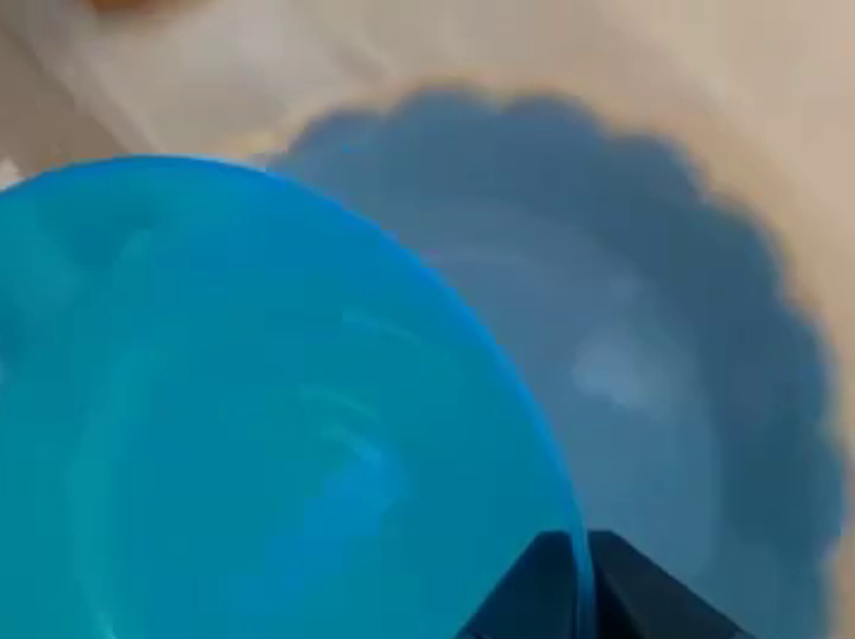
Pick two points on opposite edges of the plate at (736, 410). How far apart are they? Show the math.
Real span ≈ 18.3 cm
Edges: (420, 91), (833, 551)
Apparent span = √((833 - 420)² + (551 - 91)²) = 618 px
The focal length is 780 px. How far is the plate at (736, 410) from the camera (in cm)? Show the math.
Distance from the camera = focal length · real span / apparent span = 780 · 18.3 / 618 = 23.1 cm
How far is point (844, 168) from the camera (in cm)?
21.5
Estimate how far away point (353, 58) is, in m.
0.250
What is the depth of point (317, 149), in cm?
24.6
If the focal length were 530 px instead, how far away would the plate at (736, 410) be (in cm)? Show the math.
Distance from the camera = focal length · real span / apparent span = 530 · 18.3 / 618 = 15.7 cm
